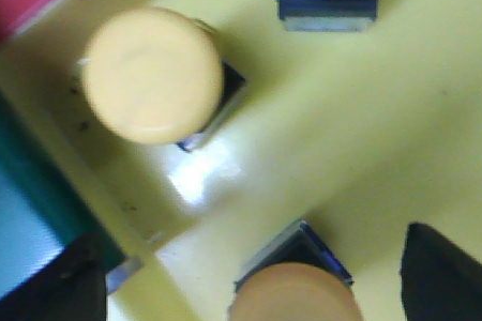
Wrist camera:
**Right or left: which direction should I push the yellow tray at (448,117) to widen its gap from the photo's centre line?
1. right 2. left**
1

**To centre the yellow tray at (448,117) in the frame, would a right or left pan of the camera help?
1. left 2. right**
2

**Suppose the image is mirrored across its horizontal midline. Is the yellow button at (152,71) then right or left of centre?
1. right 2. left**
2

